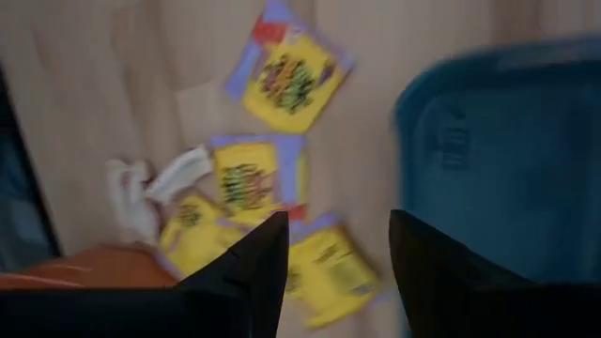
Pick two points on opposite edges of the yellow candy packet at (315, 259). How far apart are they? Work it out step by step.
Physical span ~ 8.3 cm
Edge pixels: (293, 225), (350, 313)
Apparent span = sqrt((350 - 293)**2 + (313 - 225)**2) = 105 px
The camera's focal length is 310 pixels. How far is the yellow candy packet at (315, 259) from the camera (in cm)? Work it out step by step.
Distance from the camera = focal length * physical span / apparent span = 310 * 8.3 / 105 = 24.5 cm
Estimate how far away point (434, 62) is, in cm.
20.5
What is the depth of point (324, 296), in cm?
24.8
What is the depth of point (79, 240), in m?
0.334
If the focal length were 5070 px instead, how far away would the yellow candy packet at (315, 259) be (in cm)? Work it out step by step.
Distance from the camera = focal length * physical span / apparent span = 5070 * 8.3 / 105 = 400.8 cm
